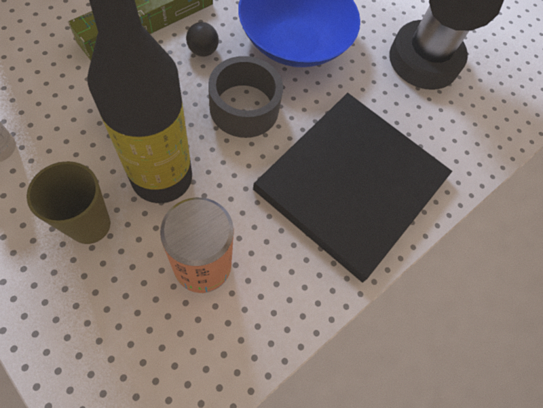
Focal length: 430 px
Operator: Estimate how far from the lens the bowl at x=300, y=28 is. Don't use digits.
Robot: sixty-six centimetres
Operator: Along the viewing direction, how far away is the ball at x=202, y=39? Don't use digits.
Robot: fifty-eight centimetres
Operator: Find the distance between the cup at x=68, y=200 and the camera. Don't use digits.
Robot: forty-eight centimetres
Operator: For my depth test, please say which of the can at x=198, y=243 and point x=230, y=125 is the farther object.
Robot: point x=230, y=125
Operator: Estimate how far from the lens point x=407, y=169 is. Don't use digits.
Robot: fifty-six centimetres
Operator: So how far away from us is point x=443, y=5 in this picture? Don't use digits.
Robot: fifty-two centimetres
